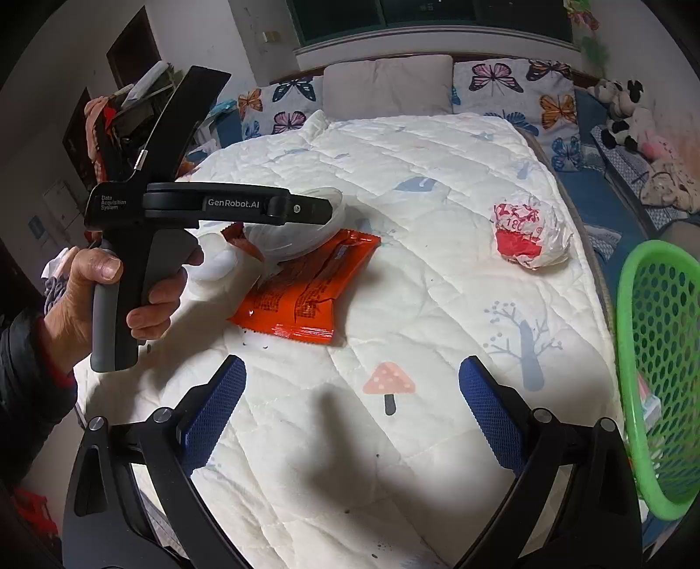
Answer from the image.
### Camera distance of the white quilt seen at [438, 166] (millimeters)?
294 millimeters

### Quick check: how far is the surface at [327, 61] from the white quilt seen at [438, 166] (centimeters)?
192.6 centimeters

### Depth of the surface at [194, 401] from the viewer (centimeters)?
7.5 centimeters

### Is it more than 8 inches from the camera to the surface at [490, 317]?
No

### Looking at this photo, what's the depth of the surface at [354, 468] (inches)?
4.5 inches

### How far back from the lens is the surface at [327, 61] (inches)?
58.4 inches

